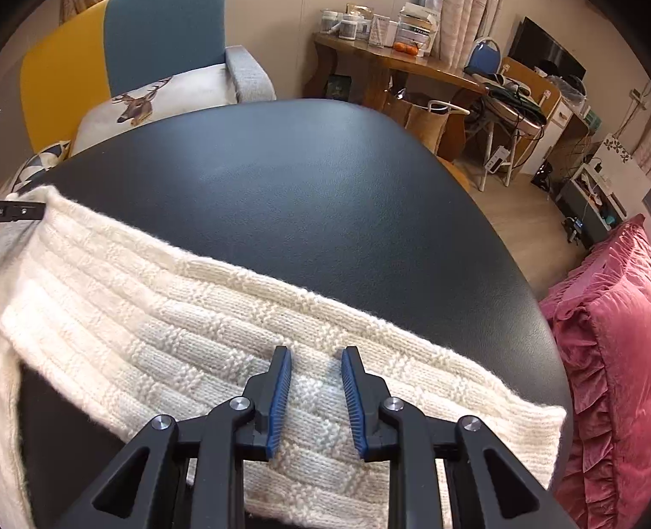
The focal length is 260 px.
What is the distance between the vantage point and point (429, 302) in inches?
6.23

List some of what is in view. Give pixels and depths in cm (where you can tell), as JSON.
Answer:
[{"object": "cuff", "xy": [534, 429]}, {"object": "pink ruffled cushion", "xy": [610, 349]}, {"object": "cluttered wooden desk", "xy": [398, 60]}, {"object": "sleeve", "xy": [194, 310], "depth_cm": 12.9}]

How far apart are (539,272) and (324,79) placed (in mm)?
1298

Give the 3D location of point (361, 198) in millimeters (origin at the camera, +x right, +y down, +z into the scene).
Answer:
(29, -53, 203)

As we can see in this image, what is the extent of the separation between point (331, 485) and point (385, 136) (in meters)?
0.32

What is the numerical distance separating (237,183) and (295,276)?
99 mm

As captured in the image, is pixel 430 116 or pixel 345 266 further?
pixel 430 116

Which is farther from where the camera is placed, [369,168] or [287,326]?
[369,168]

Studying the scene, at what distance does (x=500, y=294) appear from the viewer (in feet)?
0.56

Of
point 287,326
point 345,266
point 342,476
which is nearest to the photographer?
point 342,476

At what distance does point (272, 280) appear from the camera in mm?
147

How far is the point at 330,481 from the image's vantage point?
8.9 cm

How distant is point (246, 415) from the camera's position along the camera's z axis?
0.07 m

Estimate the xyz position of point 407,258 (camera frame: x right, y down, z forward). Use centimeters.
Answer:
(5.7, -0.5, 17.6)

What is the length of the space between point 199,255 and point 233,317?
0.05 metres

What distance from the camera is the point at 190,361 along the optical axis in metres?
0.11

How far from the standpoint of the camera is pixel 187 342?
11.8cm

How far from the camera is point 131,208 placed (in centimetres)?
17.1
